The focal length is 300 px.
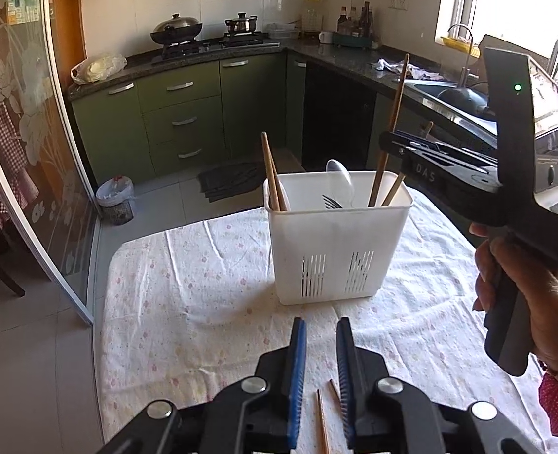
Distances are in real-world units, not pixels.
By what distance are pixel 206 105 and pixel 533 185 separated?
1798mm

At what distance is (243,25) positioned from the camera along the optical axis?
1624mm

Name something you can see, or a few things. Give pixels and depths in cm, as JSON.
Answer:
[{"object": "white utensil caddy", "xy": [338, 245], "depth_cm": 30.5}, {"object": "cloth-covered table", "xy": [185, 304], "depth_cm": 38.6}]

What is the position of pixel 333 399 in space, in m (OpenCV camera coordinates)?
(0.054, 0.185, 0.285)

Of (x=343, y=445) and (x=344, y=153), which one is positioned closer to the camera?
(x=343, y=445)

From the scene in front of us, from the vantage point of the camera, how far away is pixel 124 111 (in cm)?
148.8

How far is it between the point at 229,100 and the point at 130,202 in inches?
32.78

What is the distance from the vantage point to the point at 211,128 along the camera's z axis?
5.860ft

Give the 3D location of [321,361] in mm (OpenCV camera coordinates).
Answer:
(46, 153, 320)

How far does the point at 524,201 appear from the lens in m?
0.121

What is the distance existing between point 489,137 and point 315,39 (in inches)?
67.33

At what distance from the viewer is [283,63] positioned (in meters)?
1.647

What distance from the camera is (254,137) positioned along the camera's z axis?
194.1 cm

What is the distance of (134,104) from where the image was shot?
149.1 cm

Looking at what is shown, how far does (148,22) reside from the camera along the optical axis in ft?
5.268

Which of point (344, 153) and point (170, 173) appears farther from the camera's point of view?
point (170, 173)

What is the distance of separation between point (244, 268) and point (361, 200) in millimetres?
199

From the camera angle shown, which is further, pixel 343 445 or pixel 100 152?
pixel 100 152
